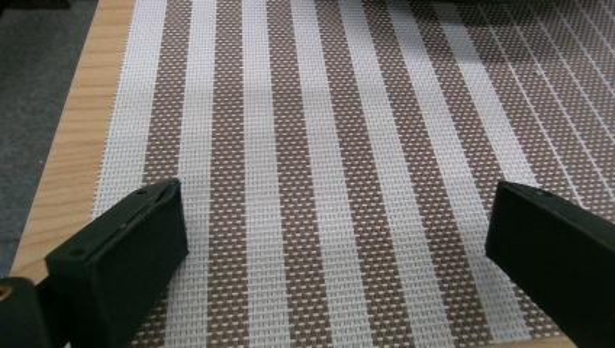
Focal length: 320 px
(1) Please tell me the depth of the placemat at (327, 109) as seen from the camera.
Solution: about 12 cm
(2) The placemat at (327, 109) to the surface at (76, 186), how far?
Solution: about 9 cm
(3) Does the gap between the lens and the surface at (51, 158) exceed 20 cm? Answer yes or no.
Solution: no
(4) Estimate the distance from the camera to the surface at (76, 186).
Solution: about 10 cm
